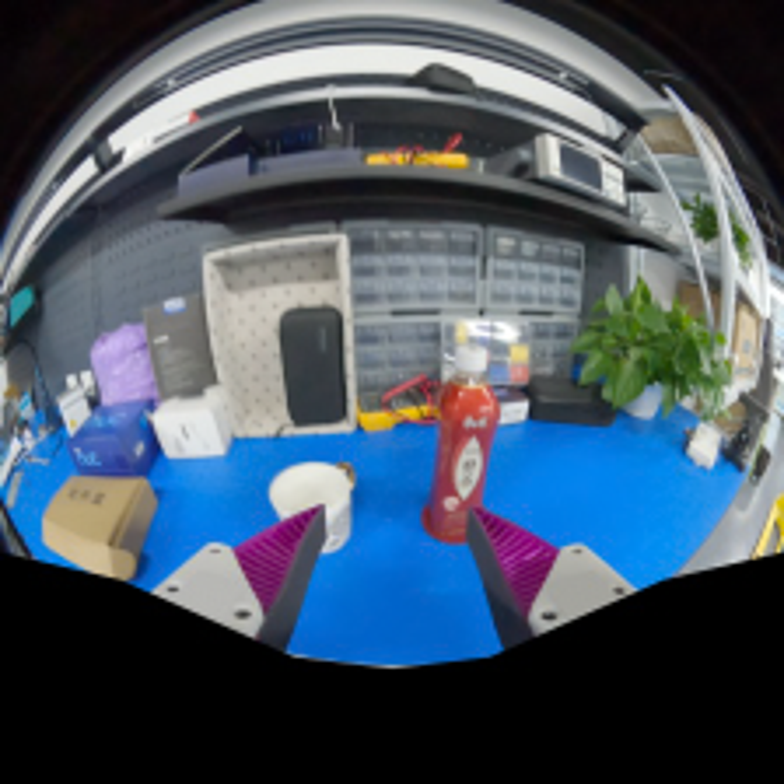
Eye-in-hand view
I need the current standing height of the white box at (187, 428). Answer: approx. 94 mm
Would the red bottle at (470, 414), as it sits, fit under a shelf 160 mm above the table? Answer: no
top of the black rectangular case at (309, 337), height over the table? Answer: approx. 221 mm
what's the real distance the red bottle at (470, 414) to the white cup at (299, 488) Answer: approx. 218 mm
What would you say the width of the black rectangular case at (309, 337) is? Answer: approx. 98 mm
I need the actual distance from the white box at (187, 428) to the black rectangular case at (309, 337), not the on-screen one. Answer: approx. 282 mm
